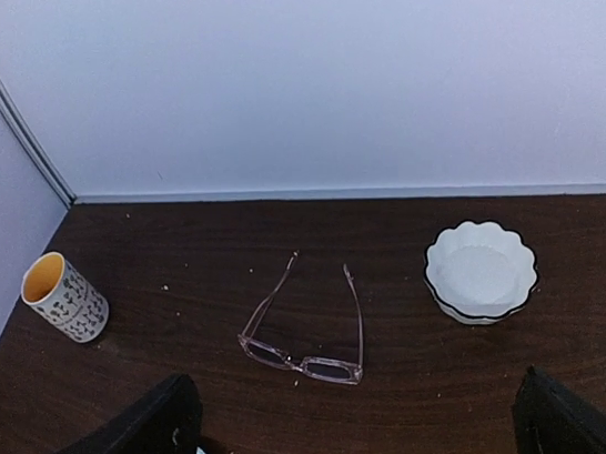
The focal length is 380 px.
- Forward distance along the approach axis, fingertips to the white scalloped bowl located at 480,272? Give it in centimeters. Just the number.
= 31.3
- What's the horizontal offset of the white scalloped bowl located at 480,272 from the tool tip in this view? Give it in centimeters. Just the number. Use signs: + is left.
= -16.1
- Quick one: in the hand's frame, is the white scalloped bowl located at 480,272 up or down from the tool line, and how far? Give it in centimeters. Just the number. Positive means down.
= 18.0
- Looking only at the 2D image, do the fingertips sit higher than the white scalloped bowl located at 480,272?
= no
